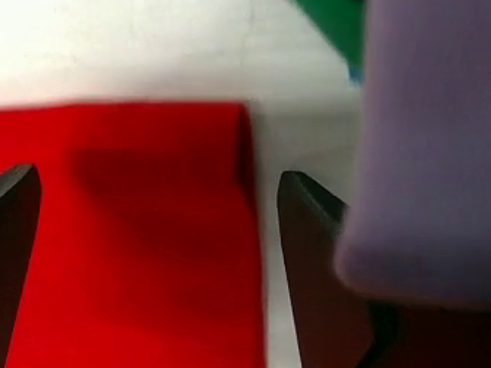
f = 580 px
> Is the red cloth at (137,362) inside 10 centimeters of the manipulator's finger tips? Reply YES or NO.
YES
